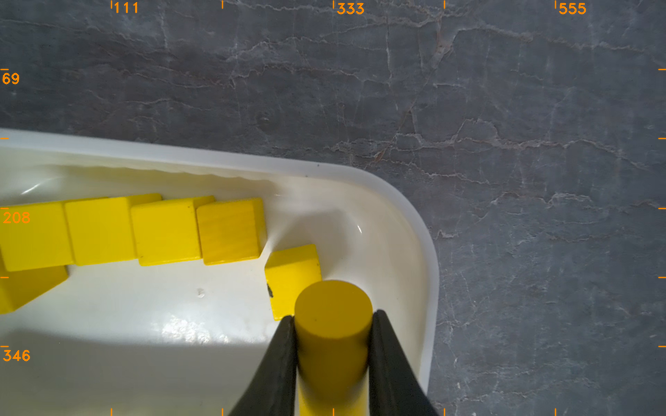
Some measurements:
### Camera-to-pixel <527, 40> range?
About 17.0 cm from the camera.

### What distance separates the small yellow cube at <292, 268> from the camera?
Approximately 13.0 cm.

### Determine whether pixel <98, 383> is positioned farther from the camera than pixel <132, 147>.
Yes.

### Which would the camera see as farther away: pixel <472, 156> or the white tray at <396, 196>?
I think pixel <472, 156>.

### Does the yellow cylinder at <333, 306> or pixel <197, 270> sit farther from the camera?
Pixel <197, 270> sits farther back.

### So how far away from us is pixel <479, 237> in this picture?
Roughly 17.8 cm from the viewpoint.

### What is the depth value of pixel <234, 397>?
The camera is 15.7 cm from pixel <234, 397>.

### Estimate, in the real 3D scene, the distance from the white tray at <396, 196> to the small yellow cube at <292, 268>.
approx 6.8 cm

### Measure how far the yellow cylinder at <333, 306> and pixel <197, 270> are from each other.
Roughly 11.1 cm.

